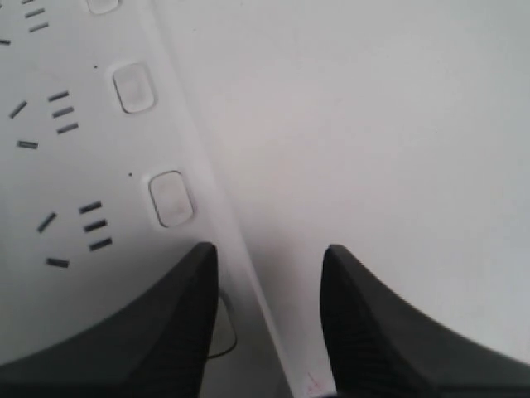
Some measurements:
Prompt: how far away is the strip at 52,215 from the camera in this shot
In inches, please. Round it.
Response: 5

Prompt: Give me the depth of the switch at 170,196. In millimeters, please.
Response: 135

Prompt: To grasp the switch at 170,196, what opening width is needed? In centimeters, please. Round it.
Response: 1

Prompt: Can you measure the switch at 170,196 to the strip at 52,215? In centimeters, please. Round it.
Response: 4

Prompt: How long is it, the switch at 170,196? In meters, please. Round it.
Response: 0.02

